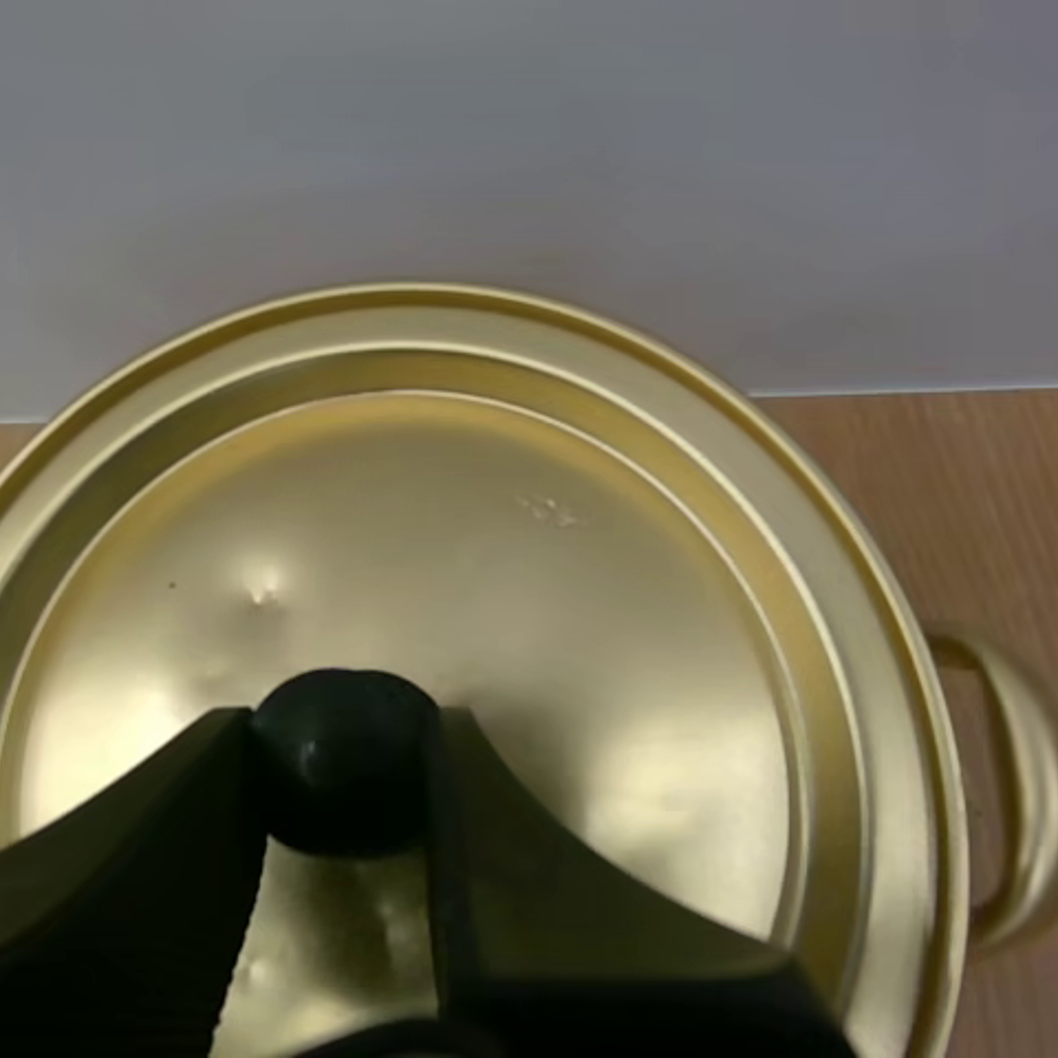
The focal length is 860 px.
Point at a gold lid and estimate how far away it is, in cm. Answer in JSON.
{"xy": [596, 571], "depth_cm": 15.8}
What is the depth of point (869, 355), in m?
0.228
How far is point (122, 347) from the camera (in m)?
0.235
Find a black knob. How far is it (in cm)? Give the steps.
Location: (344, 761)
Endpoints: (343, 668), (343, 856)
Span in the image = 856 − 668 = 188 px
True span ≈ 2.6 cm
Distance = focal length × true span / span in the image = 860 × 2.6 / 188 = 11.9 cm
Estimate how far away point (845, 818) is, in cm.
13.5
